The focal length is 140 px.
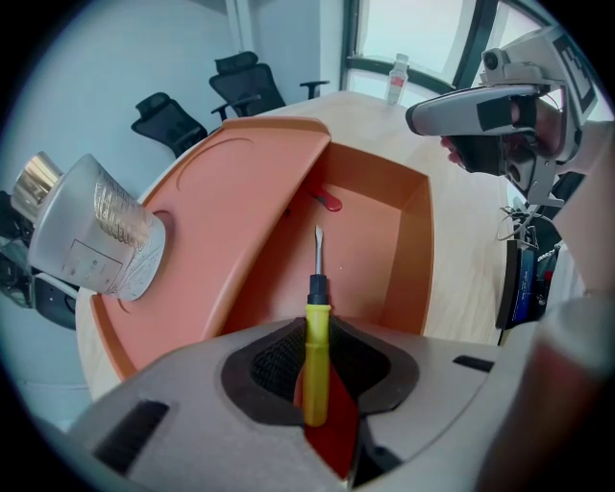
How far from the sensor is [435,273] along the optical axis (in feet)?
0.417

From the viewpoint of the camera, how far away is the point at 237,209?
0.263ft

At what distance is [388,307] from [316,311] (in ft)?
0.197

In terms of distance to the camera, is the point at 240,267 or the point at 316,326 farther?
the point at 316,326

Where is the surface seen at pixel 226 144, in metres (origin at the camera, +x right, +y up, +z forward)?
(-0.087, 0.104, 0.117)

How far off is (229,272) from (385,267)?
0.423 ft

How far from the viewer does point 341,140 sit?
0.236 m

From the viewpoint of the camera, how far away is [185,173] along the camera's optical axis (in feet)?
0.333

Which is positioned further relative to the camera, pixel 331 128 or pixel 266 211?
pixel 331 128

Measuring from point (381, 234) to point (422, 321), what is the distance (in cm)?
9.7

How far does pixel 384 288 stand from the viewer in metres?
0.121

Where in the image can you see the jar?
(91, 231)

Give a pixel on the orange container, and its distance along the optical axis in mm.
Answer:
(412, 250), 102 mm

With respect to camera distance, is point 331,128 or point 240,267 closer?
point 240,267

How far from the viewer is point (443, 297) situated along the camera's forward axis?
116mm

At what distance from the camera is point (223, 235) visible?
7.3cm

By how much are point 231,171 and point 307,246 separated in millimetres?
92

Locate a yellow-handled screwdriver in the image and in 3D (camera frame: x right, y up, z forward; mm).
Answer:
[318,326], at (5, -58, 97)

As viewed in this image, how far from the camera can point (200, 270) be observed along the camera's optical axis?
65 millimetres

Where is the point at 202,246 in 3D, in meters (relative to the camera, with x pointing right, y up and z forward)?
(-0.062, 0.000, 0.071)
